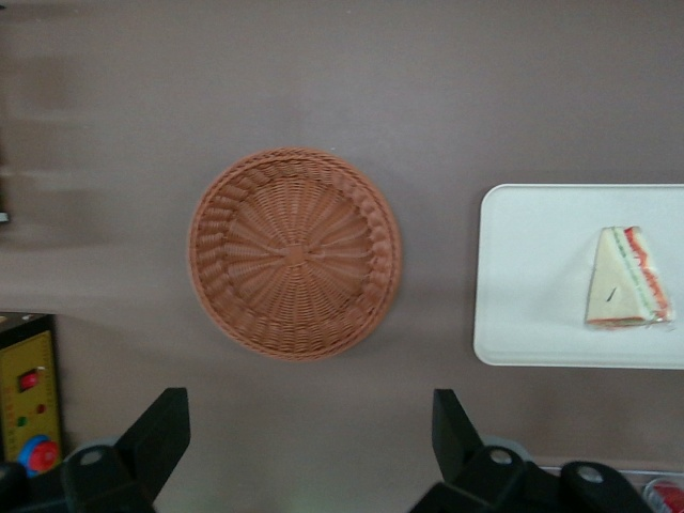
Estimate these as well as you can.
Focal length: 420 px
Are the camera and the cream tray at (524, 278) separated by more than 10 in?
Answer: yes
Hey, which is nearer the camera, the sandwich at (625, 280) or the point at (407, 429)?
Answer: sandwich at (625, 280)
What's the distance from my viewpoint to the red button at (44, 455), in inches? No need to be exact.
Answer: 25
Depth of the reddish-brown wicker basket at (296, 253) from the viewer, in inches? No need to be exact.
Answer: 24
I'd like the distance from the camera to the point at (647, 208). Give it in inches. No need to be exact.
Answer: 22
